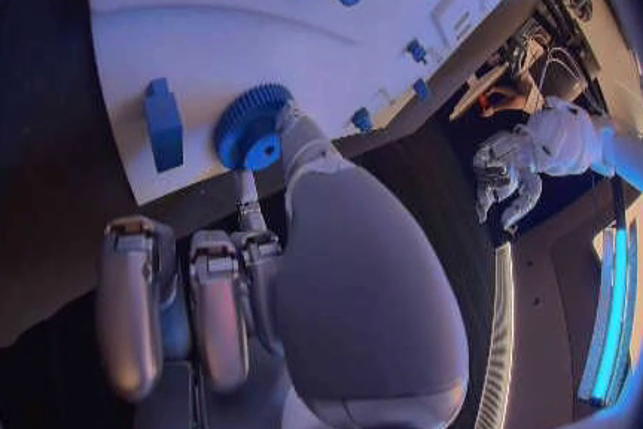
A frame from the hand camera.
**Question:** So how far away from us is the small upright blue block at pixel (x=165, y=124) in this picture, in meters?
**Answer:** about 0.063 meters

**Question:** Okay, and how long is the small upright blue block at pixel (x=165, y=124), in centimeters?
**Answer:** about 3.2 centimeters

